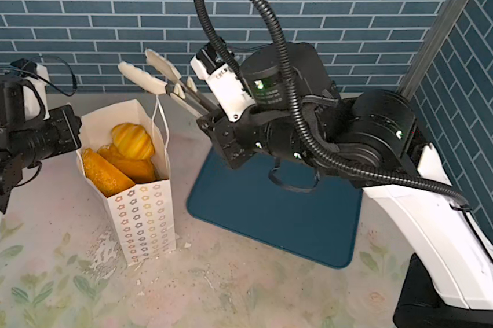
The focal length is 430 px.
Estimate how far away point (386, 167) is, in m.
0.367
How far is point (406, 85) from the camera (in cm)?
123.3
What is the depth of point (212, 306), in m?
0.859
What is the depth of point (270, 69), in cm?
38.6
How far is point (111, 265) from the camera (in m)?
0.917
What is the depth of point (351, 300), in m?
0.873
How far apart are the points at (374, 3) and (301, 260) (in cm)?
64.7
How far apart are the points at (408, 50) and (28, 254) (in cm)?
109.4
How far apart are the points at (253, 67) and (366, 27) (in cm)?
83.4
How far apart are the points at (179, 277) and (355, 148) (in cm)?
62.5
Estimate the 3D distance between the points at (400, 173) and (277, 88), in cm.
12.9
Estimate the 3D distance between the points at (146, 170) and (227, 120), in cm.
40.4
